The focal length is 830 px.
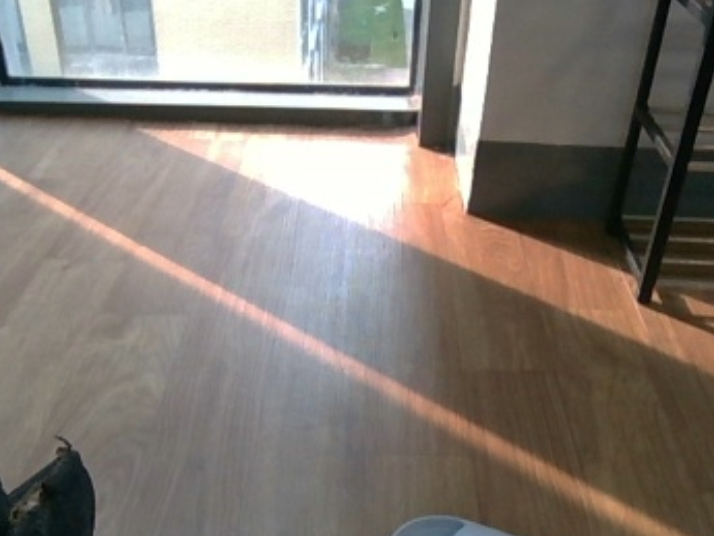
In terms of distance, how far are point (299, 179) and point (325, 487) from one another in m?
0.66

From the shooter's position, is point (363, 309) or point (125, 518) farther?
point (363, 309)

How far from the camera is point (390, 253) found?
3.661 ft

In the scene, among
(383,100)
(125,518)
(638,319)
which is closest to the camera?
(125,518)

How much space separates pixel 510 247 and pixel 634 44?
0.31 meters

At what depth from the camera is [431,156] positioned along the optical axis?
139.4cm

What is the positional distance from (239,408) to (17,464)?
218mm

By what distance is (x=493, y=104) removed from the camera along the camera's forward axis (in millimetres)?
1138

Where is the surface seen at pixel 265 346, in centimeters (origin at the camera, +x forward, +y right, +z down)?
(93.1, -10.3, 8.9)

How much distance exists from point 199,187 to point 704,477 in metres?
0.84

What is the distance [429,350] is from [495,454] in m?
0.17

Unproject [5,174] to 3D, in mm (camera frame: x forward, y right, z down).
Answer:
(1327, -566, -149)

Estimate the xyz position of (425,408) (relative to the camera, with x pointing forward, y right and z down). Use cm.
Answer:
(84.4, 7.0, 14.5)

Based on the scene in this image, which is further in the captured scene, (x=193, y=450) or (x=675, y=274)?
(x=675, y=274)

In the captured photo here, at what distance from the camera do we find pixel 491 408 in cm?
84.5

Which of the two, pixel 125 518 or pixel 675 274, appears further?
pixel 675 274

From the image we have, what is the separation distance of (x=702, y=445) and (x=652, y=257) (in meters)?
0.28

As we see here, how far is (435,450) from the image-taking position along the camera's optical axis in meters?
0.80

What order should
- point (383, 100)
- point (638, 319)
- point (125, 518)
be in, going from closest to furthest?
point (125, 518), point (638, 319), point (383, 100)

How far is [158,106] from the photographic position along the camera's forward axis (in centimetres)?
152.8

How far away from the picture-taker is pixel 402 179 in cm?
131.6

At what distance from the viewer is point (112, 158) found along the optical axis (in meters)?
1.38

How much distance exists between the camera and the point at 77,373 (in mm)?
890
